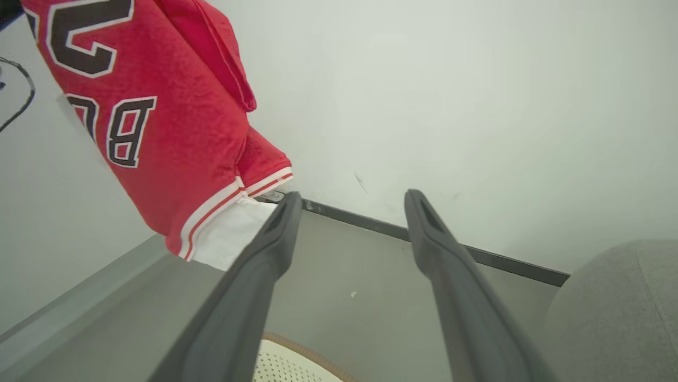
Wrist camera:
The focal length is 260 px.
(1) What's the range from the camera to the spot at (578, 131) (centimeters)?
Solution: 43.8cm
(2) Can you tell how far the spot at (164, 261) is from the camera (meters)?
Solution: 0.763m
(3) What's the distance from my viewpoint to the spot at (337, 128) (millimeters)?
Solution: 688mm
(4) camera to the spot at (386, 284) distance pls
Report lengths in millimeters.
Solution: 704mm
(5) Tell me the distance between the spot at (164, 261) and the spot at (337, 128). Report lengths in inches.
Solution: 25.1in
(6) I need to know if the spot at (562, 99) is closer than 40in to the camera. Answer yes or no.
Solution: yes
